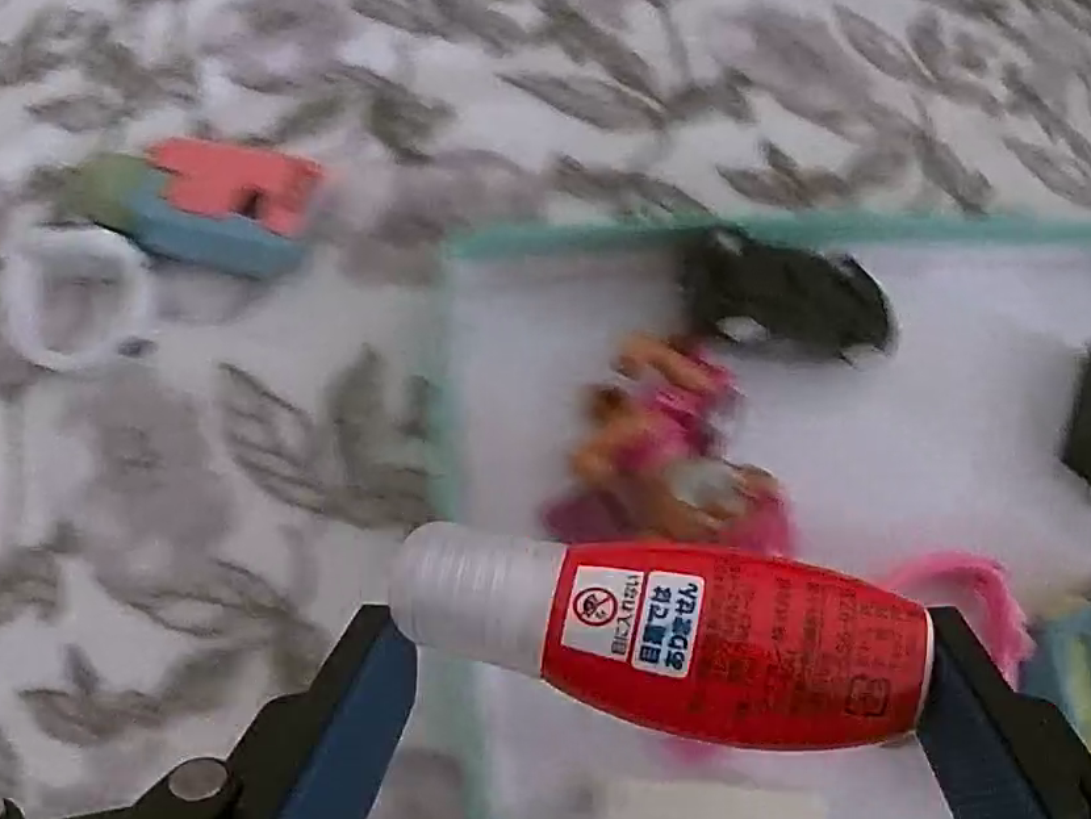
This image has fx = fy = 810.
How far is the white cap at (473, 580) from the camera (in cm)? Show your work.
Physical span ≈ 1.7 cm
Opposite edges: (457, 654), (485, 532)
Span in the image = √((485 - 457)² + (654 - 532)²) = 125 px
Distance = focal length · physical span / span in the image = 810 · 1.7 / 125 = 11.0 cm
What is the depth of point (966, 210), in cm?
29.7
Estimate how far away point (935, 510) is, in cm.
24.2
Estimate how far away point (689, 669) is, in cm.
9.6
